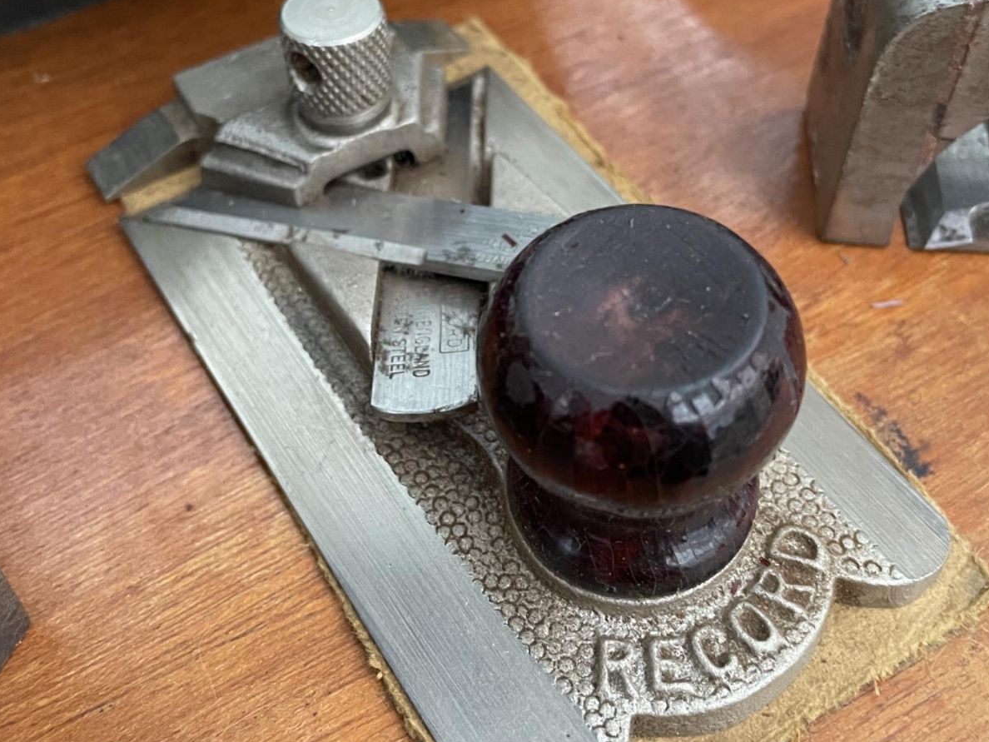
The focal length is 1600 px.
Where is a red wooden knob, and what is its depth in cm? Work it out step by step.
Location: (639, 395)
Endpoints: (627, 594), (648, 206)
Size in the image = sqrt((648 - 627)^2 + (594 - 206)^2) = 389 px
Actual size ≈ 3.4 cm
Distance = focal length * actual size / size in the image = 1600 * 3.4 / 389 = 14.0 cm
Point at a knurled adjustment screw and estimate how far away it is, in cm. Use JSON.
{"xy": [337, 55], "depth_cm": 18.6}
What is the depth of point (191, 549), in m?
0.175
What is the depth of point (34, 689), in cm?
16.4
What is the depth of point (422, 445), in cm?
17.7
